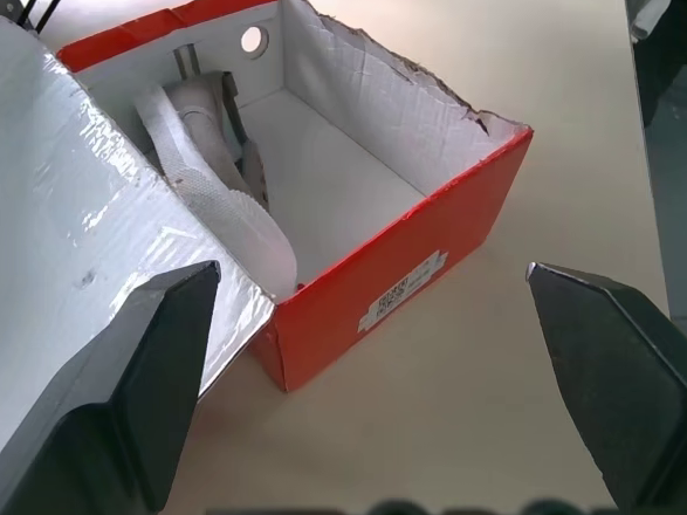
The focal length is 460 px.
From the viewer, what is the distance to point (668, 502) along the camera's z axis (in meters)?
0.065

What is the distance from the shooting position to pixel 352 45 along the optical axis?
0.257 metres

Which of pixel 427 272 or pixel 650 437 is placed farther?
pixel 427 272

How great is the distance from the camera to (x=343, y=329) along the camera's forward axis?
20.6cm

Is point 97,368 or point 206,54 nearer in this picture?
point 97,368

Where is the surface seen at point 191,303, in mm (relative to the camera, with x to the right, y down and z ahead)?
(-29, 9, 87)

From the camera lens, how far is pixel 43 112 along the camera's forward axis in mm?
213

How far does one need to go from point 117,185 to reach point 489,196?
0.166m

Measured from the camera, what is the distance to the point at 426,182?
27.4cm

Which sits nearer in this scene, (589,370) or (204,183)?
(589,370)

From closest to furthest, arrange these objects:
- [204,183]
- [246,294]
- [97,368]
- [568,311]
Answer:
[97,368], [568,311], [246,294], [204,183]

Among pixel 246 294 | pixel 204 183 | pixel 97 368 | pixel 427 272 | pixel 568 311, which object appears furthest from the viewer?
pixel 427 272

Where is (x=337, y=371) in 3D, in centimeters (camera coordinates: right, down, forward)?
(-0.3, 5.5, 22.4)

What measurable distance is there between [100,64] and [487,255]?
0.788 feet

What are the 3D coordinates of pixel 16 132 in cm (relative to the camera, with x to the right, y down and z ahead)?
(-15.7, -6.0, 21.8)

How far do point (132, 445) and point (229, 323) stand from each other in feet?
0.269

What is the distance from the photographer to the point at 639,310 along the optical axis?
7.6cm

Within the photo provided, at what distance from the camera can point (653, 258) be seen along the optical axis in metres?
0.270

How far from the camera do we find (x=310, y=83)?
30.9 centimetres

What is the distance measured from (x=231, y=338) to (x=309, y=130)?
0.202 metres

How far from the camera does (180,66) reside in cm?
27.7

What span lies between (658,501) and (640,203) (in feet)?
0.918

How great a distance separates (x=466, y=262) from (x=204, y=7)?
21.1cm
